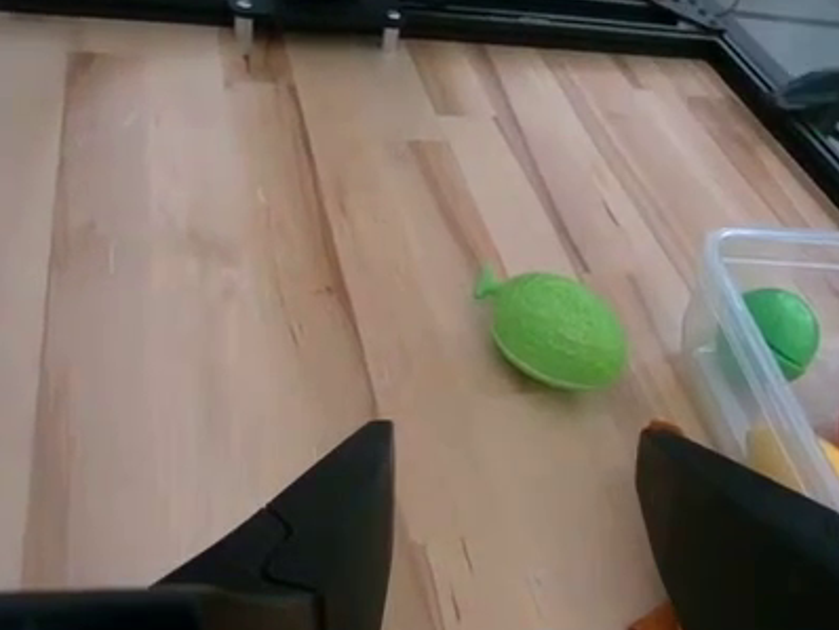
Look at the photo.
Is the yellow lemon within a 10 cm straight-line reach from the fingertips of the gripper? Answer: no
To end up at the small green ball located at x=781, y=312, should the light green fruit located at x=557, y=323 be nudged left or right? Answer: right
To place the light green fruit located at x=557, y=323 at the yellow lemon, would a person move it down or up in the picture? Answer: down
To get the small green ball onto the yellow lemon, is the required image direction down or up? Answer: down
